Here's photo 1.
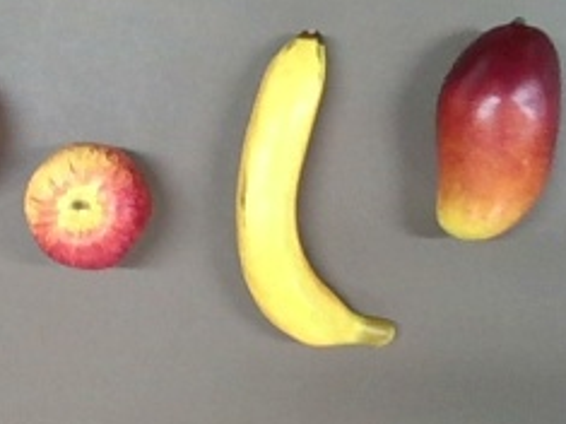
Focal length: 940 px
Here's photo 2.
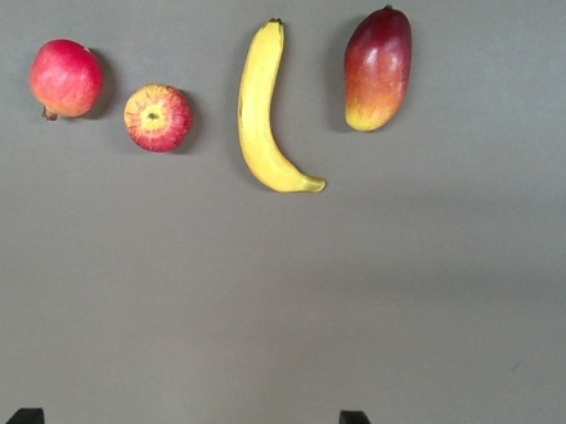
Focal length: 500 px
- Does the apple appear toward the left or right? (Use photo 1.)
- left
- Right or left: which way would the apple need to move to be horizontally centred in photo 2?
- right
